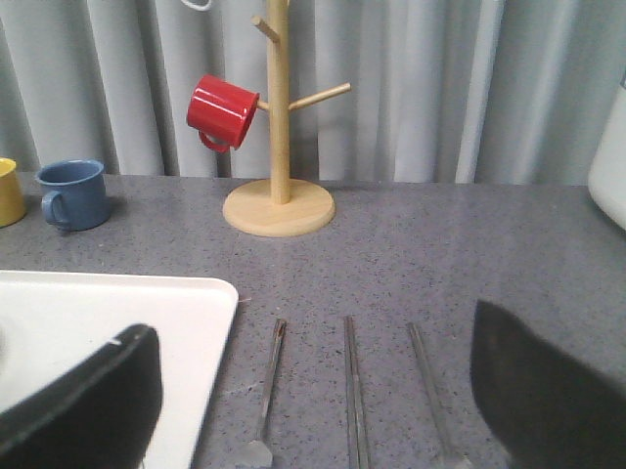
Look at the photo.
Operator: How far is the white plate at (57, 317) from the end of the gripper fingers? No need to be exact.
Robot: 42 cm
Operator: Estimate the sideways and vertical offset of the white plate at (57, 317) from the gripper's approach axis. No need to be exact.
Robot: 24 cm to the left / 17 cm down
